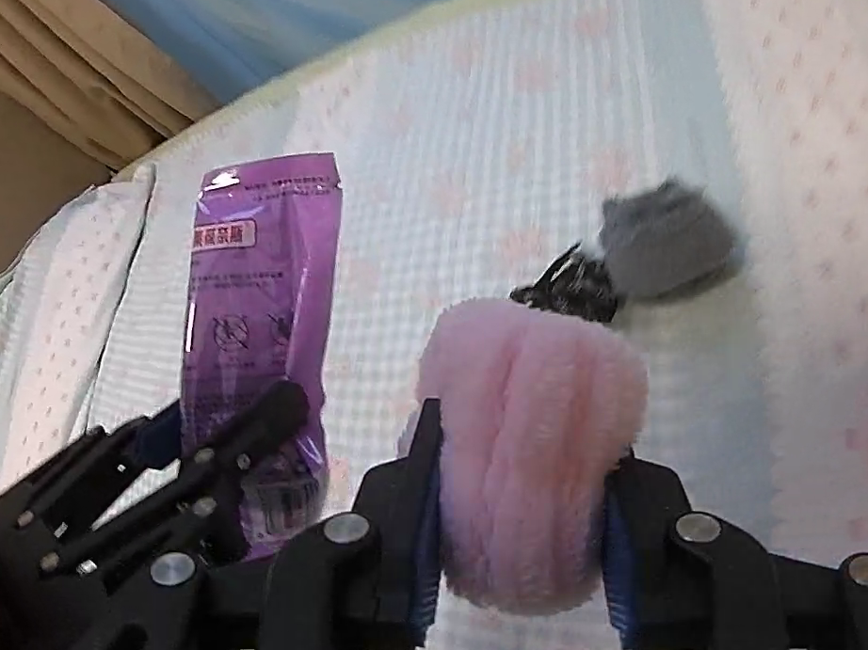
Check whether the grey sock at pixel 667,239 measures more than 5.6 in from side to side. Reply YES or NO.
NO
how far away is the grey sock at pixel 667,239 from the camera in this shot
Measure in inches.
14.5 in
